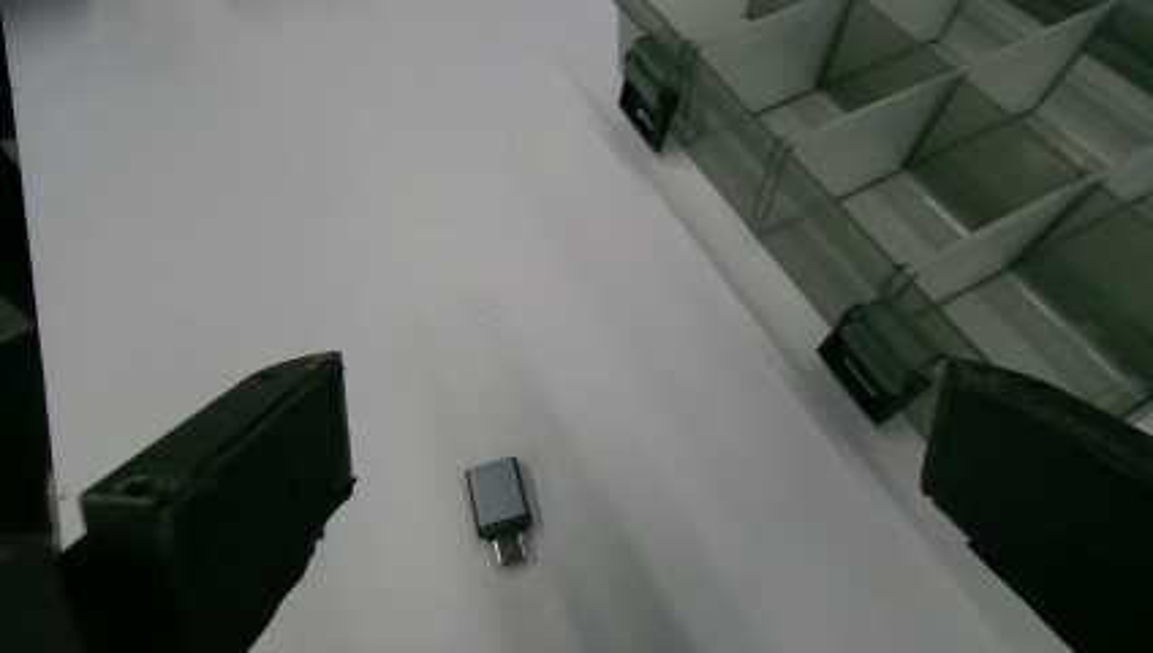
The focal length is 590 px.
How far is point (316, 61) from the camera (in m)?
0.259
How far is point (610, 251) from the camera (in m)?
0.200
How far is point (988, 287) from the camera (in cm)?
18.4
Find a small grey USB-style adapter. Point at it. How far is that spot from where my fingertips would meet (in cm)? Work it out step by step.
Where the fingertips would meet: pixel (622, 360), depth ~ 11.2 cm
Small grey USB-style adapter: pixel (501, 515), depth ~ 15.3 cm
Ahead = object depth - fingertip depth = 15.3 - 11.2 = 4.1 cm
Right of the fingertips ~ -2.8 cm
Down from the fingertips ~ 4.3 cm
Total distance = sqrt(ahead**2 + right**2 + down**2) = sqrt(4.1**2 + (-2.8)**2 + 4.3**2) = 6.6 cm
